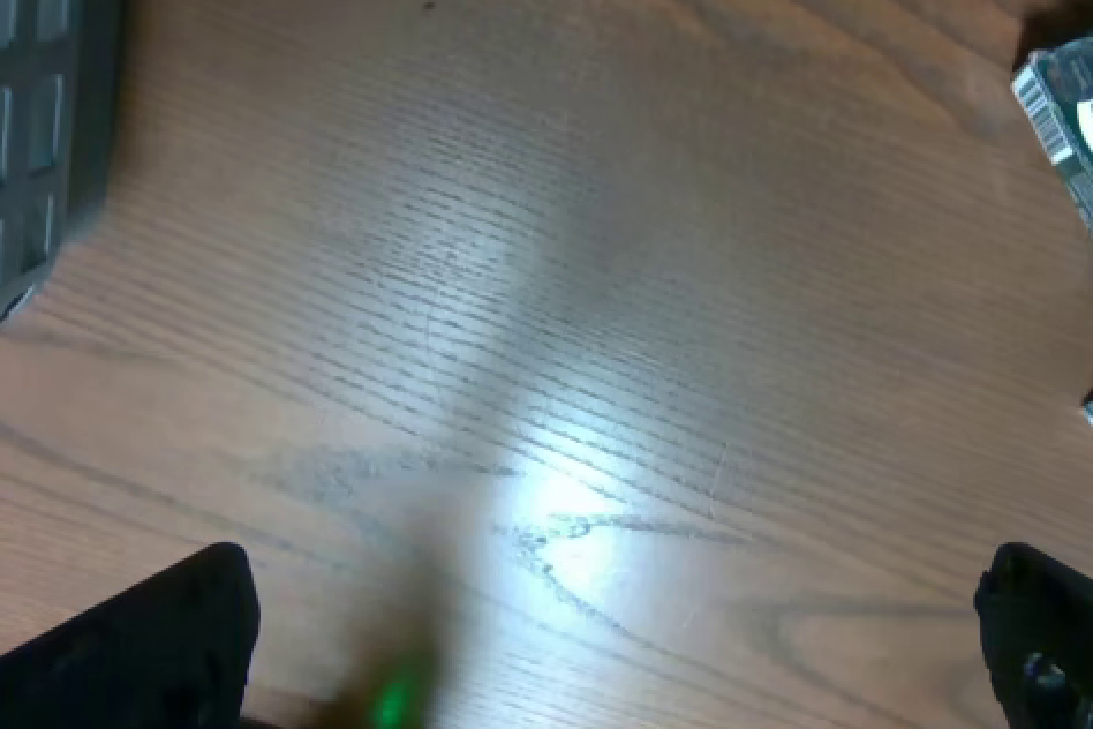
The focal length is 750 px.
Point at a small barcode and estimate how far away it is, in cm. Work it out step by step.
Pixel: (1027, 84)
Opposite edges: (1021, 74), (1062, 157)
Apparent span = sqrt((1062 - 1021)^2 + (157 - 74)^2) = 93 px
Physical span: about 2.9 cm
Depth = focal length * physical span / apparent span = 750 * 2.9 / 93 = 23.4 cm
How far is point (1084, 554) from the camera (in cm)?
31.6
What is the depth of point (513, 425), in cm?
29.7
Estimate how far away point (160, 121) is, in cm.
25.3
